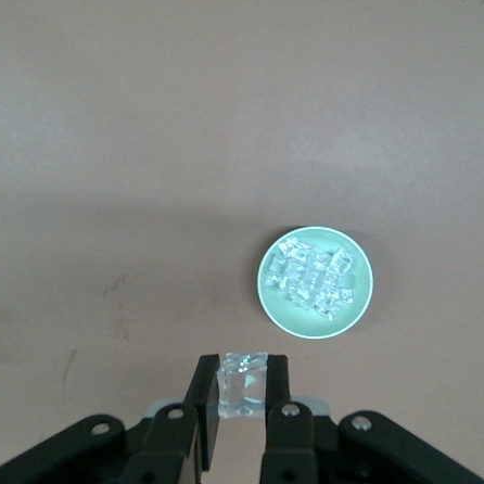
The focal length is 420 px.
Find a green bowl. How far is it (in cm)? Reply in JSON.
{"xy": [295, 320], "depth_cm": 51.9}
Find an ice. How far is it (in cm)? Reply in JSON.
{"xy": [242, 370], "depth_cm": 14.9}
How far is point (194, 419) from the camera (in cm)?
11.4
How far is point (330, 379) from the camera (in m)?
0.556
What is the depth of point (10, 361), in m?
0.573
